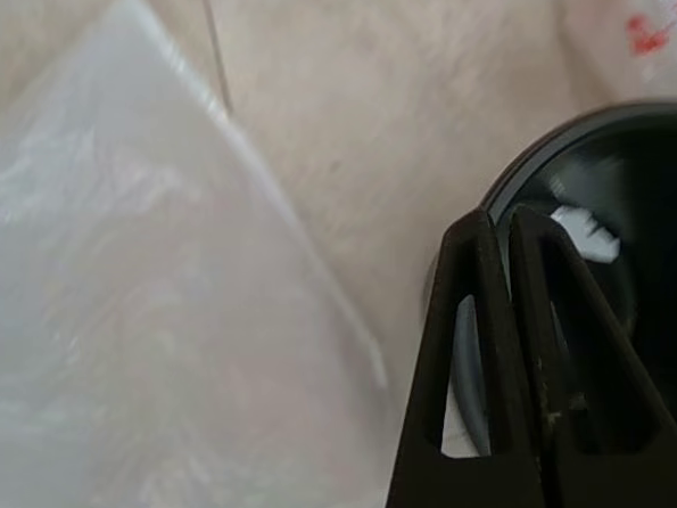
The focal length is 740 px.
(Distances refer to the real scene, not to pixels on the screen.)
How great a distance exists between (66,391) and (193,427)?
72 mm

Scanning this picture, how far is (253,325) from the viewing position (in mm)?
470

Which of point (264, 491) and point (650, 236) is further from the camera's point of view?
point (650, 236)

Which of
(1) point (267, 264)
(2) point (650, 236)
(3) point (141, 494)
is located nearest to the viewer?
(3) point (141, 494)

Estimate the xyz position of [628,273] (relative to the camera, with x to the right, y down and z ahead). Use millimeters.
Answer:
(257, 18, 641)

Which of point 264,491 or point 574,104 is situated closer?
point 264,491

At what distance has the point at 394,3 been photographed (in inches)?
25.80

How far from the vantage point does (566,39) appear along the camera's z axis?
0.66 m

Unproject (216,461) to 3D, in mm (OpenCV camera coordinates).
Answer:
(-65, 112, 412)

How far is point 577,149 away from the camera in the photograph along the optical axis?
1.300ft

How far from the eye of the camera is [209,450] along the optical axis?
41.4 centimetres

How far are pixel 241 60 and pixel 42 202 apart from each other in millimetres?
218

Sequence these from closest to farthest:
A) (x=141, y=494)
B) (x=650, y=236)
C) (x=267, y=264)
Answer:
(x=141, y=494) → (x=267, y=264) → (x=650, y=236)

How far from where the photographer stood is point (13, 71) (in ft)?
2.08

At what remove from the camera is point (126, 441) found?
1.353ft

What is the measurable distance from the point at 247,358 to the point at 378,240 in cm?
22.3

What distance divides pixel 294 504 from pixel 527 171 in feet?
0.72

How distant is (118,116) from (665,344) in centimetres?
45.6

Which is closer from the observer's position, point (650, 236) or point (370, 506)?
point (370, 506)

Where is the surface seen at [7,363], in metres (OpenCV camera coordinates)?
(-0.182, 0.062, 0.443)

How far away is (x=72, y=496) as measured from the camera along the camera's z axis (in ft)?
1.31

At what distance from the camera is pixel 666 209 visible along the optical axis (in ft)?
1.76

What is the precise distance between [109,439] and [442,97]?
1.299ft
